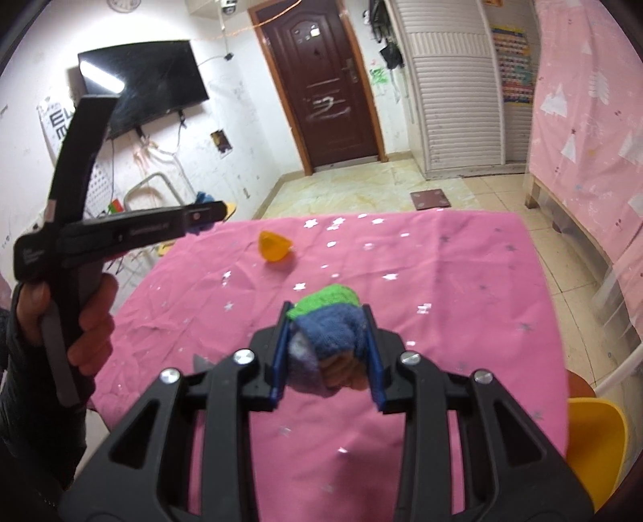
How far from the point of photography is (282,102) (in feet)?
7.02

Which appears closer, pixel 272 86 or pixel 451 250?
pixel 451 250

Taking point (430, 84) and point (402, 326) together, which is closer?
point (402, 326)

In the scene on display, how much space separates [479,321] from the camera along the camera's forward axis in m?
0.16

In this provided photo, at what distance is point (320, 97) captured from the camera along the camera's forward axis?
213.2 centimetres

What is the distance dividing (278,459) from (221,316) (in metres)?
0.17

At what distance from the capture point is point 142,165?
3.196 ft

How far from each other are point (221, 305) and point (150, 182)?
1.20 meters

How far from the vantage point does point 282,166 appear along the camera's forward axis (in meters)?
2.64

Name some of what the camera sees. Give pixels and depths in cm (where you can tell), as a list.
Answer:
- yellow chair seat (595, 442)
- orange plastic shell (274, 248): 28.9 cm

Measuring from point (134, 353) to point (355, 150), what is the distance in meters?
2.61

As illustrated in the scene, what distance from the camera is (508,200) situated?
140.1 cm

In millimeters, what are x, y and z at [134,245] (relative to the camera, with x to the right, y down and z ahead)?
(-105, -5, 106)

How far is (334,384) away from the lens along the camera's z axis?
0.284 feet

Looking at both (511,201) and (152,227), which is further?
(511,201)

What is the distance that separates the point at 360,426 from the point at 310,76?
2.65 metres

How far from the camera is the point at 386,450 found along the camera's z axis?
0.378 ft

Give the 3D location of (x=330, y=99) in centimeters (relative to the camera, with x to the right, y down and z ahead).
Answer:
(5.5, -154.2, 213.9)
